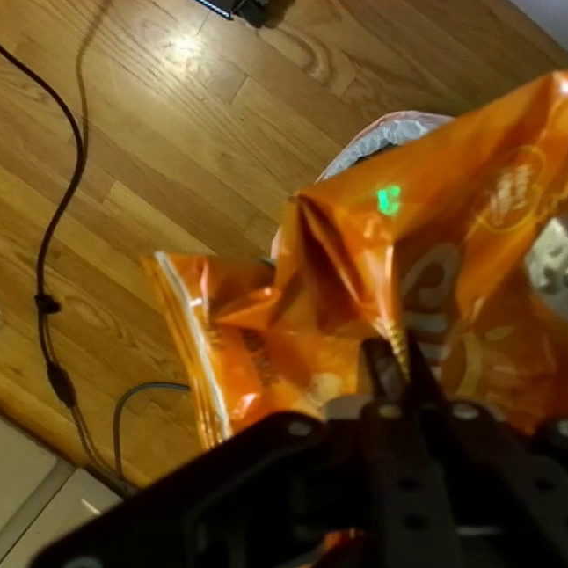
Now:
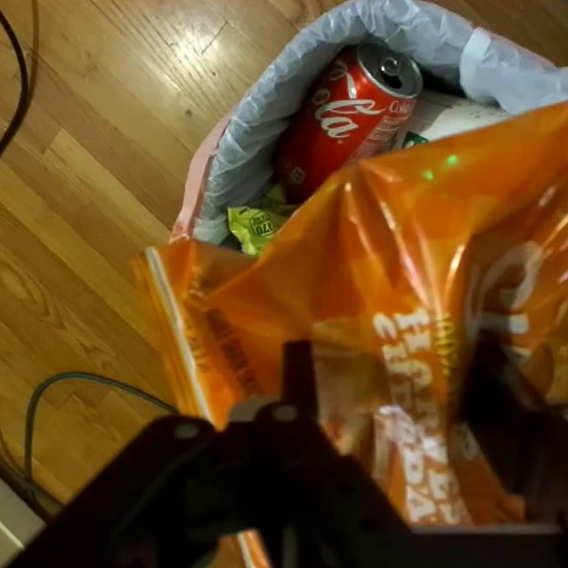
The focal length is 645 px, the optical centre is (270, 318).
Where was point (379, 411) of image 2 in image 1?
hidden
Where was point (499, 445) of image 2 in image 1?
on the gripper
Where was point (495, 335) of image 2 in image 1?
moved
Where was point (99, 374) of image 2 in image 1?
[172, 381]
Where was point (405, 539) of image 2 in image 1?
on the gripper
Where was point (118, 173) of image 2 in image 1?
[168, 212]
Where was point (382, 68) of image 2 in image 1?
hidden
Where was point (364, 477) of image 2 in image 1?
on the gripper
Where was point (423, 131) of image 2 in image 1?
hidden
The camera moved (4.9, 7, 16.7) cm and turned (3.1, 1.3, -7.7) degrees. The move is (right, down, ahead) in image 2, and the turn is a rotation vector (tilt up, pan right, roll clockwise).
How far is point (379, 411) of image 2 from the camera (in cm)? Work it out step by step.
Same point in image 1: hidden, so can't triangulate
Depth by eye ≈ 16.9 cm
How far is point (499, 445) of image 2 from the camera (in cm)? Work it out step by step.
Same point in image 1: it moves with the camera, so can't triangulate
Depth by eye ≈ 14.3 cm
